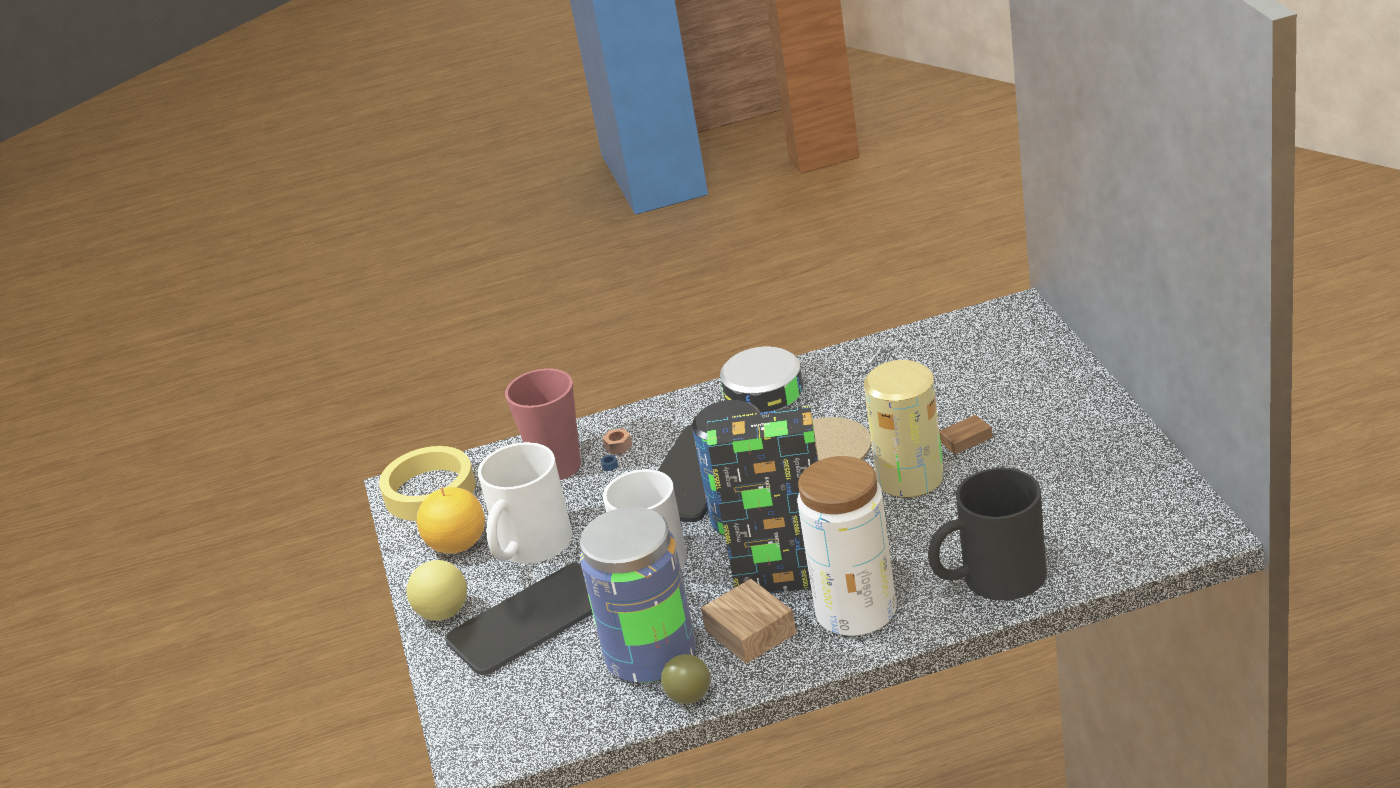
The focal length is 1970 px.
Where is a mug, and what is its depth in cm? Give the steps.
Location: (996, 543)
Endpoints: (980, 471), (990, 598)
Size in pixels = sqrt((990 - 980)^2 + (598 - 471)^2) = 127 px
Actual size: about 11.4 cm
Depth = focal length * actual size / size in pixels = 1970 * 11.4 / 127 = 176.8 cm
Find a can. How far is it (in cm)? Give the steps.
Location: (904, 428)
Endpoints: (896, 360), (911, 497)
Size in pixels = sqrt((911 - 896)^2 + (497 - 360)^2) = 138 px
Actual size: about 13.4 cm
Depth = focal length * actual size / size in pixels = 1970 * 13.4 / 138 = 191.3 cm
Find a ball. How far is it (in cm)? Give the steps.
Location: (436, 590)
Endpoints: (437, 560), (437, 620)
Size in pixels = 620 - 560 = 60 px
Actual size: about 5.6 cm
Depth = focal length * actual size / size in pixels = 1970 * 5.6 / 60 = 183.9 cm
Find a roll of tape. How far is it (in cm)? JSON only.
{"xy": [420, 466], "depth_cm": 206.5}
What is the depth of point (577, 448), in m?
2.019
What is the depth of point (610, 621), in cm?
170.5
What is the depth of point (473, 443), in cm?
358.5
